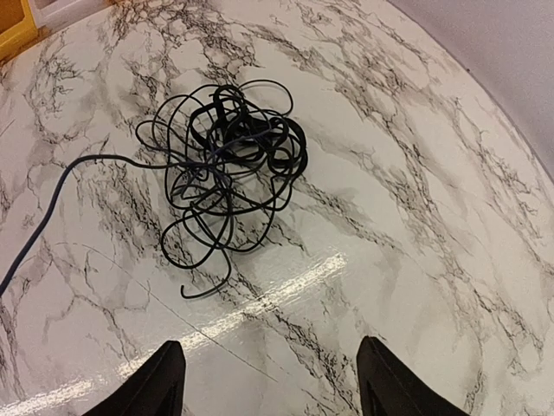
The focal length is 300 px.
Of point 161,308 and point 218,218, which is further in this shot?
point 218,218

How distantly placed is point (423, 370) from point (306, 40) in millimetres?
362

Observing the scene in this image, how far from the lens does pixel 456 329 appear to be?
0.665 ft

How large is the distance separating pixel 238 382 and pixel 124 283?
0.112 meters

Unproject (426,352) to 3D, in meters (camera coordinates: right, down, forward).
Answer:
(0.124, 0.116, 0.196)

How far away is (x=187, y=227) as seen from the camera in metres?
0.226

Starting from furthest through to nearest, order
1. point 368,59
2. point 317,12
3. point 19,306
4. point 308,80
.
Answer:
1. point 317,12
2. point 368,59
3. point 308,80
4. point 19,306

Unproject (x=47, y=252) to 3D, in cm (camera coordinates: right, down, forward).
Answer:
(-19.4, 4.1, 20.9)

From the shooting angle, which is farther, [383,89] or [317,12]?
[317,12]

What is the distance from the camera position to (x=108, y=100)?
0.272 m

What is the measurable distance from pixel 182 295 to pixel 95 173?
13.8 centimetres

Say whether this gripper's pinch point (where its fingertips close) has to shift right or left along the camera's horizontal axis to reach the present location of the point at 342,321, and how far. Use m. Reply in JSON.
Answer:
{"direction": "right", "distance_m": 0.052}

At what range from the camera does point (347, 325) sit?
0.203 m

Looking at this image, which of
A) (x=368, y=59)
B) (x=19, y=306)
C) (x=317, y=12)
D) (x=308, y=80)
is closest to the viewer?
(x=19, y=306)

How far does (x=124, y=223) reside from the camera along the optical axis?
0.224m

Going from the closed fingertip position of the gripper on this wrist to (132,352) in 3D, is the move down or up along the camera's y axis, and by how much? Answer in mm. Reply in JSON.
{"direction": "down", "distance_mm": 56}

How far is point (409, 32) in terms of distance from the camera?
0.350 metres

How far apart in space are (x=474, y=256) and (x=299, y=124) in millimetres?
206

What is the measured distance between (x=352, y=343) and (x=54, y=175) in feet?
0.989

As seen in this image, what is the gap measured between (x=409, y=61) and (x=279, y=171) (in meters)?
0.240

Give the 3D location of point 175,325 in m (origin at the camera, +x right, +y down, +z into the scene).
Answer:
(-0.068, 0.086, 0.197)

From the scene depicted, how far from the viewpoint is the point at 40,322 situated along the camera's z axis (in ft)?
0.607

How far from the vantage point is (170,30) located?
0.321 metres

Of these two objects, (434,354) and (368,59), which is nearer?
(434,354)

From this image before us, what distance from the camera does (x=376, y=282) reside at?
0.217 meters

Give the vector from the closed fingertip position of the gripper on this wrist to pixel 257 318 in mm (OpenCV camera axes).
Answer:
(-10, 28, 109)

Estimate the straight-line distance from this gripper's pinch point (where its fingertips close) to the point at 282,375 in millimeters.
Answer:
116
